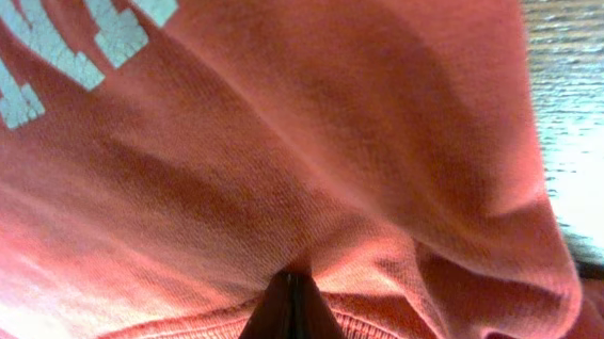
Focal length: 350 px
the spot at pixel (539, 286) z distance from camera: 8.6 cm
depth to the spot at pixel (207, 157): 9.2 cm
the spot at pixel (199, 98) distance from the spot at pixel (428, 311): 8.5 cm
spatial distance the spot at pixel (375, 140) to the spot at pixel (539, 286): 5.5 cm
